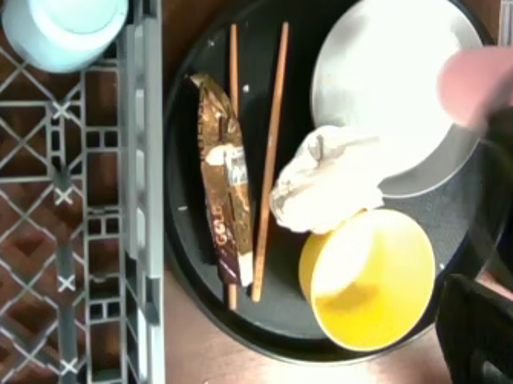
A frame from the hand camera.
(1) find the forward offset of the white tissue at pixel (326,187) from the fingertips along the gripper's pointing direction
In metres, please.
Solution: 0.261 m
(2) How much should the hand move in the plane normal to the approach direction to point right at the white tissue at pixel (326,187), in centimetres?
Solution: right 10.0 cm / down 14.1 cm
